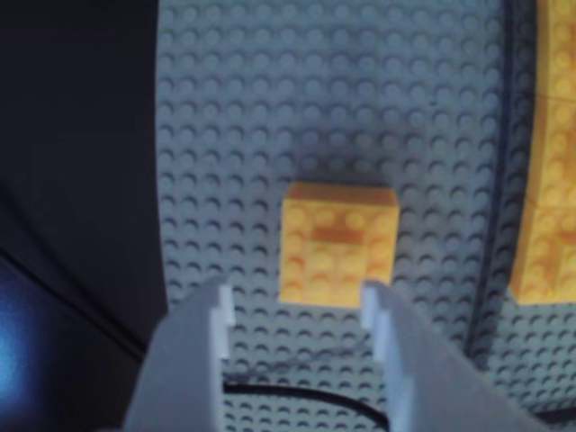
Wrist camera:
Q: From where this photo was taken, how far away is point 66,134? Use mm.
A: 179 mm
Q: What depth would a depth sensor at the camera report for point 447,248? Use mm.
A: 185 mm
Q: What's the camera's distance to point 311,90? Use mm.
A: 165 mm
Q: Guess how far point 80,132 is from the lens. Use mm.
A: 179 mm
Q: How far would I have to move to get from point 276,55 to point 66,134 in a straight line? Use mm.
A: 126 mm
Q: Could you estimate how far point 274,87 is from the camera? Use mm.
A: 166 mm
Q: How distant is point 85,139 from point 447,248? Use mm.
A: 220 mm
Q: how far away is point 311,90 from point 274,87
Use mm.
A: 20 mm
